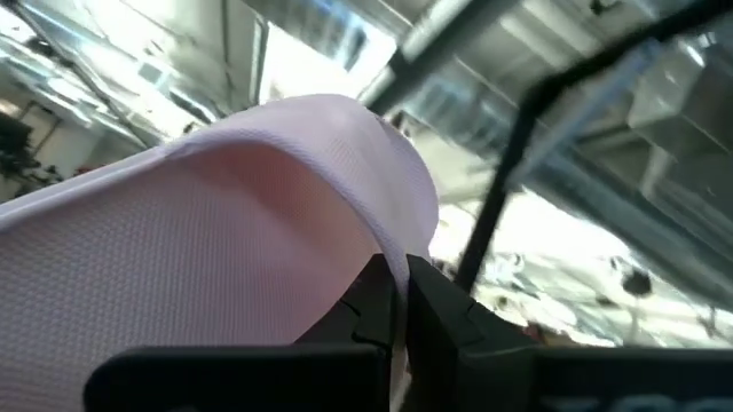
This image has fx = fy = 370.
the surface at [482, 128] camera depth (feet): 8.2
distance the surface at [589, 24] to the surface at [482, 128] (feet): 2.7
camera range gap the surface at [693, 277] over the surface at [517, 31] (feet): 3.6
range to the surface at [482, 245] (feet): 2.1
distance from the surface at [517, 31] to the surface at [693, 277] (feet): 9.0
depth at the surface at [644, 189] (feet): 7.4
